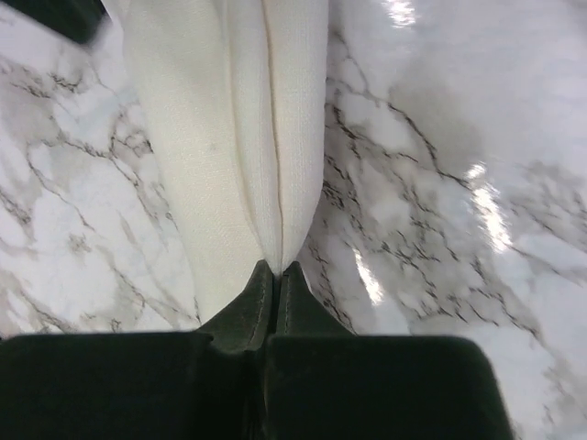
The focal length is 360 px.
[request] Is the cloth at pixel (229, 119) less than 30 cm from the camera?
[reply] yes
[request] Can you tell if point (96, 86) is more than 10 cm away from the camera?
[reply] yes
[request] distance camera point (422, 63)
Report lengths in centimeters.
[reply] Around 13.3 cm.
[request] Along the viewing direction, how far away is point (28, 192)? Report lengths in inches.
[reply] Maybe 8.5 in.
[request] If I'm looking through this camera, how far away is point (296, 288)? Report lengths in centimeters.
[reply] About 11.1 cm from the camera.
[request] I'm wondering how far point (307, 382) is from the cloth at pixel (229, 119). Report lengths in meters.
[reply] They're about 0.129 m apart.
